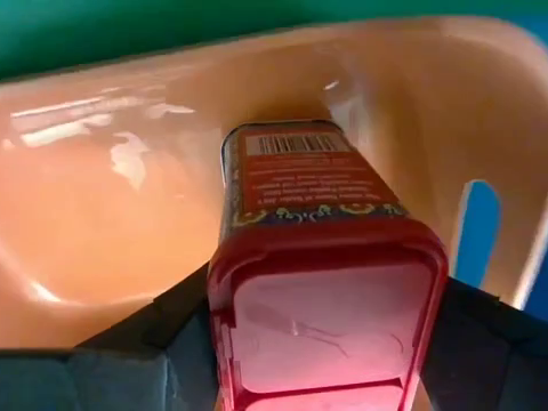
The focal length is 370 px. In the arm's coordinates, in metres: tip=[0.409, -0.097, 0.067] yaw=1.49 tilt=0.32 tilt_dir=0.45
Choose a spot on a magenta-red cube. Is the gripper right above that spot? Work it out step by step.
Magenta-red cube: pixel (316, 228)
Spot straight below the gripper: (316, 271)
Error right in the picture ≈ -0.008 m
Error up in the picture ≈ 0.035 m
Picture right, in the arm's axes = (cos(yaw), sin(yaw)) = (cos(1.49), sin(1.49)) = (0.081, 0.997)
Picture up, in the arm's axes = (-sin(yaw), cos(yaw)) = (-0.997, 0.081)
Move = error right × picture right + error up × picture up = -0.008 × (0.081, 0.997) + 0.035 × (-0.997, 0.081) = (-0.036, -0.005) m
New position = tip + move = (0.409, -0.097) + (-0.036, -0.005) = (0.373, -0.102) m
Distance to move = √((-0.036)² + (-0.005)²) = 0.036 m
Lined up (within 0.02 m)? 0.036 ≥ 0.02, so no
